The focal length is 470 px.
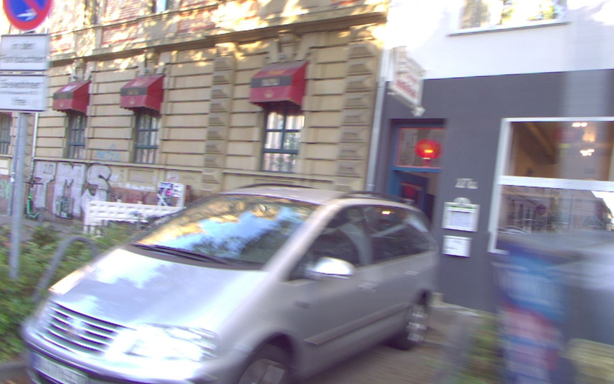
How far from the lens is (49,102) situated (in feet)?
13.9

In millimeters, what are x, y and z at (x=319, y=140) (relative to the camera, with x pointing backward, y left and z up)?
(-9767, -274, 1002)

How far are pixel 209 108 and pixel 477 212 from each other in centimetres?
702

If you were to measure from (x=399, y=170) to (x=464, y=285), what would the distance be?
2.48m

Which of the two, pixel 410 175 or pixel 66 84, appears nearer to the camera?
pixel 410 175

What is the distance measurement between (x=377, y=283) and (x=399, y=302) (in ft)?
2.04

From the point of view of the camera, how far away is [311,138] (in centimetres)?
985

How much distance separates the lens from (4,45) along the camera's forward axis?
451 cm

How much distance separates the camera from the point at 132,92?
42.4 feet

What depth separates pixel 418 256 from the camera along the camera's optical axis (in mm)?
5224

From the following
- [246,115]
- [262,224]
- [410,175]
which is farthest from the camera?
[246,115]

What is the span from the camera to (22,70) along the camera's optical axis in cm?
442

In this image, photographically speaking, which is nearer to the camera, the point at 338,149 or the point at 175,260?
the point at 175,260

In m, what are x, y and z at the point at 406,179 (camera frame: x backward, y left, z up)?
(-9.28, -2.01, 0.23)

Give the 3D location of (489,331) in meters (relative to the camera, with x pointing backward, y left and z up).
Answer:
(-6.21, -2.54, -1.87)

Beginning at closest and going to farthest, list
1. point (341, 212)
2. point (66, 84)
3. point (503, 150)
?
point (341, 212) → point (503, 150) → point (66, 84)

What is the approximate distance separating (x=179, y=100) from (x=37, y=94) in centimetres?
844

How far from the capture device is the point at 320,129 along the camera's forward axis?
385 inches

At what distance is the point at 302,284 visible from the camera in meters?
3.32

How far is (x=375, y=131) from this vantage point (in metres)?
9.06

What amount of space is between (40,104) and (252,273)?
2604 millimetres

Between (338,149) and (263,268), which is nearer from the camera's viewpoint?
(263,268)

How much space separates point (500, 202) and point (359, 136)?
2.88 meters
